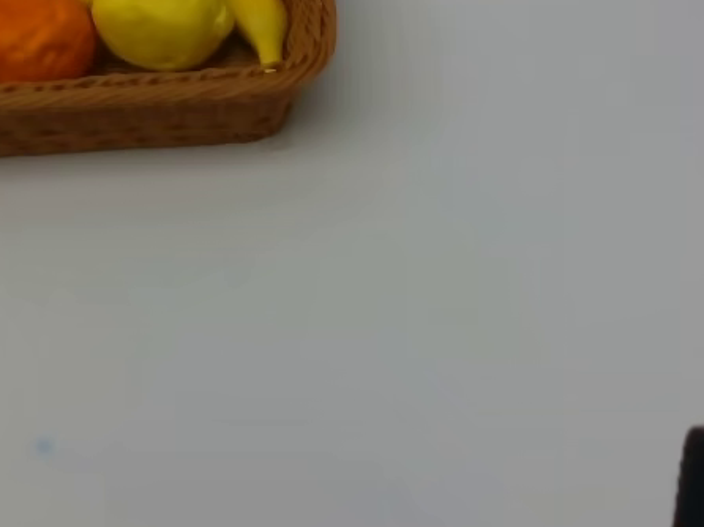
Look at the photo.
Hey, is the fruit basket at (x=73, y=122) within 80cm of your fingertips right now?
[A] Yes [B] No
A
